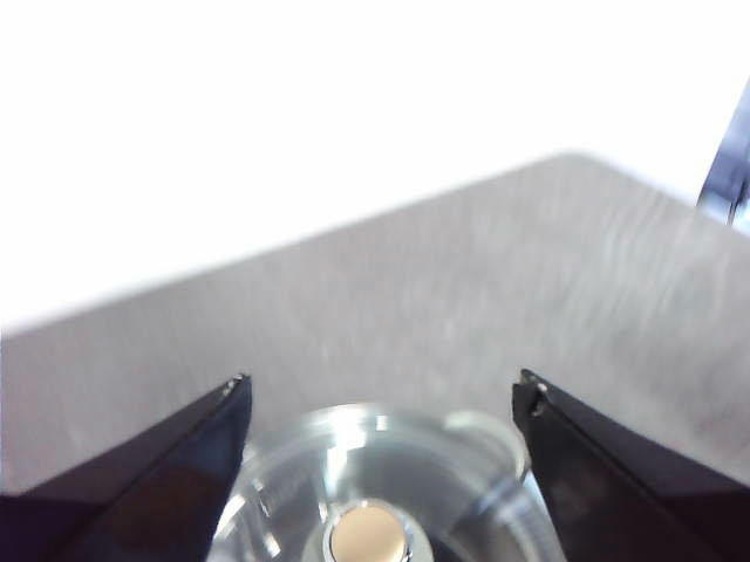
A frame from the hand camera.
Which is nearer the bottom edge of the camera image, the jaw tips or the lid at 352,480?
the lid at 352,480
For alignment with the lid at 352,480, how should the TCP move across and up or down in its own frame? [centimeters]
left 2.3cm, down 19.5cm
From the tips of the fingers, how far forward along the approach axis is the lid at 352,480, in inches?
~7.6in
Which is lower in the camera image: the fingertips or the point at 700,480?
the point at 700,480
